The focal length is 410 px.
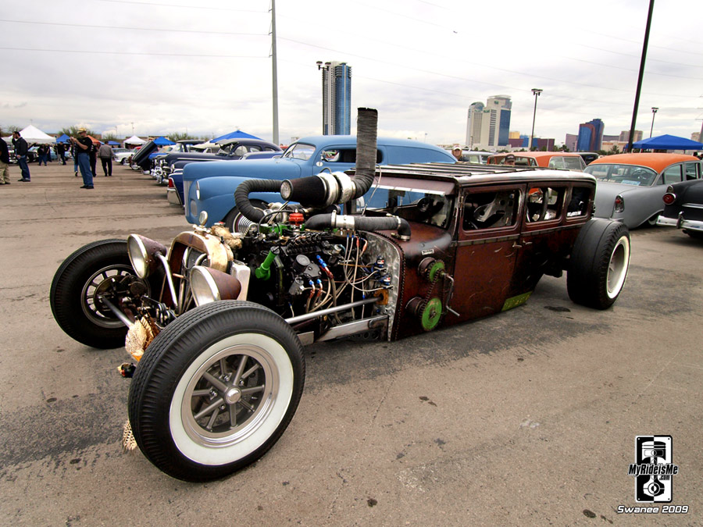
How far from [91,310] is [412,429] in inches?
106

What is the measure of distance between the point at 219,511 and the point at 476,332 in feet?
9.25

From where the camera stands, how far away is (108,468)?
220 centimetres

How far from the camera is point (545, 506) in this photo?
2.03 m

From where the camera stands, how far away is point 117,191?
1505 centimetres

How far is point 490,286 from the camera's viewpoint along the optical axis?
3.93 metres

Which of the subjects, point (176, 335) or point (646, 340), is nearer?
point (176, 335)

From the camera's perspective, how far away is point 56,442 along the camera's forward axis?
7.83ft

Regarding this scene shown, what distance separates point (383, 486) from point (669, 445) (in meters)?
1.77

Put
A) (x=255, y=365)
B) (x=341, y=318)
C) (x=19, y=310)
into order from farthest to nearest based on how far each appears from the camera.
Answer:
(x=19, y=310), (x=341, y=318), (x=255, y=365)

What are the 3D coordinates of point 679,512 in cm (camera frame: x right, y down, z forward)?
(162, 123, 205)

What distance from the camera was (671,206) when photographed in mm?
8156

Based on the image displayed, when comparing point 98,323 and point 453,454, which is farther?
point 98,323

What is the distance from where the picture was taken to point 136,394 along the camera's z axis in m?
1.84

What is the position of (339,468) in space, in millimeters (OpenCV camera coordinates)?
(-66, 1111, 2250)

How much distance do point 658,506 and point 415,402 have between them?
137cm

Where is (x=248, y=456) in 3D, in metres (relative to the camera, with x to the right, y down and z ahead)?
(-0.54, 1.01, 2.17)

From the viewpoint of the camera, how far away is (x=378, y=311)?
137 inches

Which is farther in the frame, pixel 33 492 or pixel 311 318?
pixel 311 318

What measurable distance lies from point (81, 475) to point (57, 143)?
43.0 meters

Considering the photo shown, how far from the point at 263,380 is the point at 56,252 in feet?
19.5

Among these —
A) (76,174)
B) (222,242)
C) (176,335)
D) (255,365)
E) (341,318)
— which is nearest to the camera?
(176,335)

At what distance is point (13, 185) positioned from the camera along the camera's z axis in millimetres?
16078
